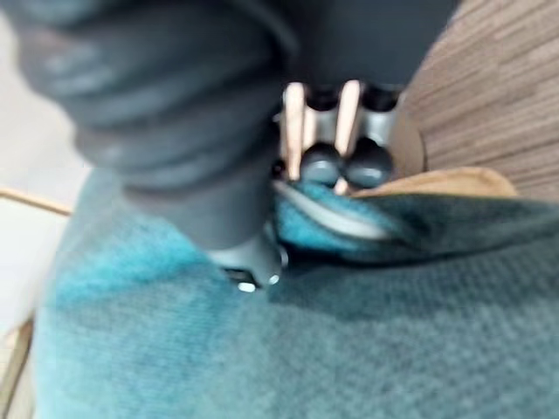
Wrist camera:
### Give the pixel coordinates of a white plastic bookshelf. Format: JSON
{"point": null}

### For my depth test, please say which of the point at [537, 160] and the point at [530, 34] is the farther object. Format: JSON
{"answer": "point at [530, 34]"}

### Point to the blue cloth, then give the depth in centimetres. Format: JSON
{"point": [368, 332], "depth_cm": 7.9}

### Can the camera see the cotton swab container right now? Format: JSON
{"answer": false}

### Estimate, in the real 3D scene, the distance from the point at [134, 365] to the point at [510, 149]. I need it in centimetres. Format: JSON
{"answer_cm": 78.3}

